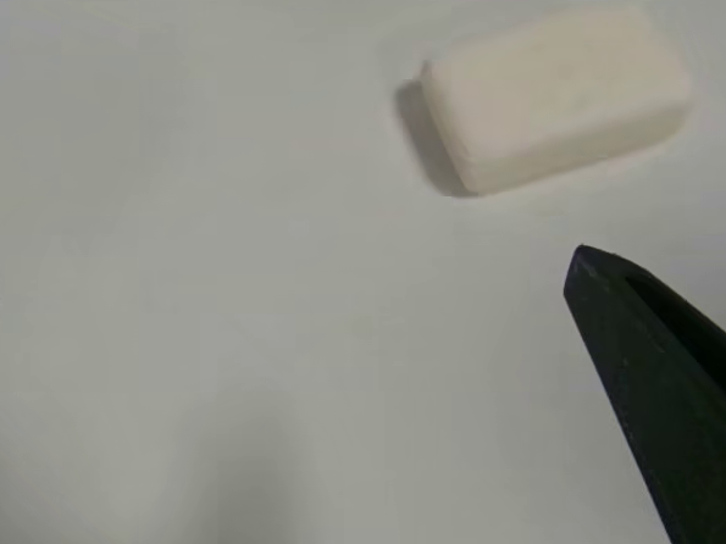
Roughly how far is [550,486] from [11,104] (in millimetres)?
287

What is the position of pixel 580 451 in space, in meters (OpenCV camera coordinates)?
(0.067, 0.057, 0.265)

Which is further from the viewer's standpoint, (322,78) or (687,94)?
(322,78)

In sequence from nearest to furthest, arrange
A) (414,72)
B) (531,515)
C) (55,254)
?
(531,515) → (55,254) → (414,72)

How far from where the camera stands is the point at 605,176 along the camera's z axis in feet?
1.030

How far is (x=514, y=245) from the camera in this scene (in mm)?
302

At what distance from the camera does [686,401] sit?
0.099 m

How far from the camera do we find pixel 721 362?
4.02 inches

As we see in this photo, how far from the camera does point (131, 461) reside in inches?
10.66

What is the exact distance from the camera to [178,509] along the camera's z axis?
26.2 cm

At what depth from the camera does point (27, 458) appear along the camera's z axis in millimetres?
273

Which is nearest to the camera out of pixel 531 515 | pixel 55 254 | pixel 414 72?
pixel 531 515

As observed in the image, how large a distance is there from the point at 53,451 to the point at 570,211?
210 millimetres

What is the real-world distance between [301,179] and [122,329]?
9.5 cm

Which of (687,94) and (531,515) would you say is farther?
(687,94)

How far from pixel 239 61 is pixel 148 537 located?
21.2cm

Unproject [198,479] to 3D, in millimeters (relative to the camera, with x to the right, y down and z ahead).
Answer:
(-57, 72, 266)

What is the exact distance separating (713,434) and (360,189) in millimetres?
234

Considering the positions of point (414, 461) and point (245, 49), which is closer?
point (414, 461)

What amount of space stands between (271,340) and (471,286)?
75mm

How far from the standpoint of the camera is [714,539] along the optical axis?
9.5cm

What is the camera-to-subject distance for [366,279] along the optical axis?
299 mm

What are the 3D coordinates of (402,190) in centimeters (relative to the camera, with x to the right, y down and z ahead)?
(1.4, -3.2, 31.7)
